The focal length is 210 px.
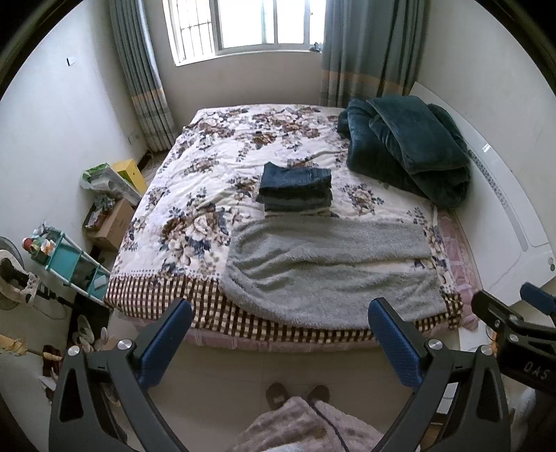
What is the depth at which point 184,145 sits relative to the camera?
4.537 ft

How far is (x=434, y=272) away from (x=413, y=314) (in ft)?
0.82

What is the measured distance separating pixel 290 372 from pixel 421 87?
2410mm

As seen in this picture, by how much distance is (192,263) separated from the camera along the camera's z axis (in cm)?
83.4

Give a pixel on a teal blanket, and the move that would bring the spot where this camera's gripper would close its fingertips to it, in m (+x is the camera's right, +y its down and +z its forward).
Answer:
(407, 146), offset (0.670, -0.497, 0.771)

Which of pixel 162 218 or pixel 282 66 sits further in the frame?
pixel 282 66

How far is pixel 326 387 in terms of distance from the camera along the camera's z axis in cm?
91.7

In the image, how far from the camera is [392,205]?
1000 mm

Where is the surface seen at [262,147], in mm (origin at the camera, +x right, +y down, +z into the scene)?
(-114, -560, 1282)

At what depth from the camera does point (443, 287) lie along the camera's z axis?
0.73 metres

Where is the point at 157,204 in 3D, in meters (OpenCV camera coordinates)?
(-0.690, -0.167, 1.046)

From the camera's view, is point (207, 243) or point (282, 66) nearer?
point (207, 243)

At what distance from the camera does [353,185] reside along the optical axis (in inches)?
42.32

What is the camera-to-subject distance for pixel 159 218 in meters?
0.98

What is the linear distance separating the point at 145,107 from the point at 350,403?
3032mm

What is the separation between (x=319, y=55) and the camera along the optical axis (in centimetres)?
139.1

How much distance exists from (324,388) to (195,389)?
727mm

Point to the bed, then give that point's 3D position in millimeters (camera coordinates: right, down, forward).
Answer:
(215, 174), at (-366, -343, 1142)

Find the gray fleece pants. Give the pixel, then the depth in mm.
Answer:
(327, 268), 789 mm

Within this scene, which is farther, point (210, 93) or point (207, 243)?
point (210, 93)
